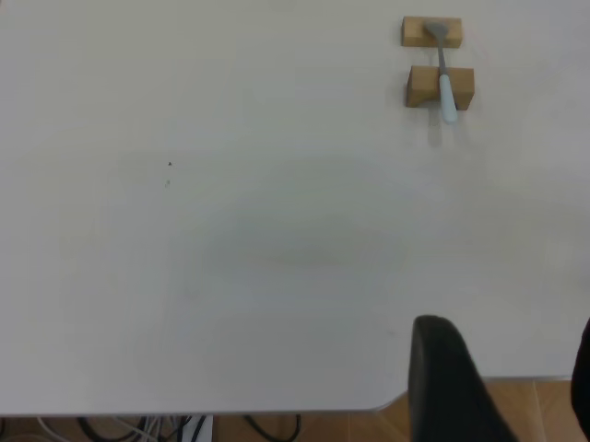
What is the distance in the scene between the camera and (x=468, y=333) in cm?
47.2

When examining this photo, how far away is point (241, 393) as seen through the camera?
454 millimetres

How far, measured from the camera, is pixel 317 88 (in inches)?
23.03

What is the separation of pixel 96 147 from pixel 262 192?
0.561 ft

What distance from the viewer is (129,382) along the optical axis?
0.458m

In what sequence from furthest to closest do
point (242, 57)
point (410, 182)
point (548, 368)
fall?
1. point (242, 57)
2. point (410, 182)
3. point (548, 368)

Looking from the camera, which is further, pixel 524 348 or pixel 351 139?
pixel 351 139

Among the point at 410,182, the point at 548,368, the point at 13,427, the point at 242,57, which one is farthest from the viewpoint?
the point at 13,427

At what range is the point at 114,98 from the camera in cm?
58.1

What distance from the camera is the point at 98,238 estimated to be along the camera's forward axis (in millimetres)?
513

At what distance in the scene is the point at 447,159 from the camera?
54.6 centimetres

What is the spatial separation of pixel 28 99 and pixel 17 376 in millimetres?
283

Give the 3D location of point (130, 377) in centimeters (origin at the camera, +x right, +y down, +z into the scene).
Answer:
(-13.8, 12.1, 46.0)

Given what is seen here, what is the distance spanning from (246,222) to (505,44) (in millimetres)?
341

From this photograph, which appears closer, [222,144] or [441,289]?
[441,289]

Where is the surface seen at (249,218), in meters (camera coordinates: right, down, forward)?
(-0.048, -0.008, 0.520)

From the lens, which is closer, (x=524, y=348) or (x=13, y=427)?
(x=524, y=348)

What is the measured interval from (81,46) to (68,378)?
355 mm

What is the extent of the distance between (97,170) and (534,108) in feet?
1.425

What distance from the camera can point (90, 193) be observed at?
533 millimetres

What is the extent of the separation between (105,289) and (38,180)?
13.5 centimetres

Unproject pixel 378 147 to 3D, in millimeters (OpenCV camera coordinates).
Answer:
(76, -79, 553)

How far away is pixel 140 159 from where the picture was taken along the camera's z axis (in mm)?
549
